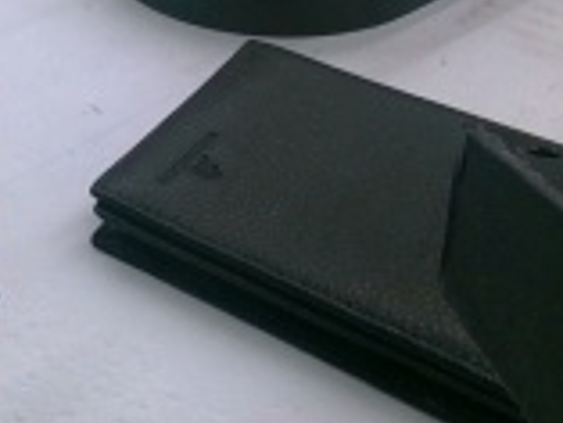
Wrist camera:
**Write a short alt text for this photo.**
A dark folded wallet lies on a pale surface, with a dark object partly covering it at the right.

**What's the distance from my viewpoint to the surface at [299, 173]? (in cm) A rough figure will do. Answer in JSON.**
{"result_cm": 22}

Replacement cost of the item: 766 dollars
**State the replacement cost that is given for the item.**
766 dollars

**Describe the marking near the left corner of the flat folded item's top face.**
a small embossed logo

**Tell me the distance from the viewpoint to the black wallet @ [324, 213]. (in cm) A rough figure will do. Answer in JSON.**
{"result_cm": 21}

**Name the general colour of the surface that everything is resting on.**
white or pale grey

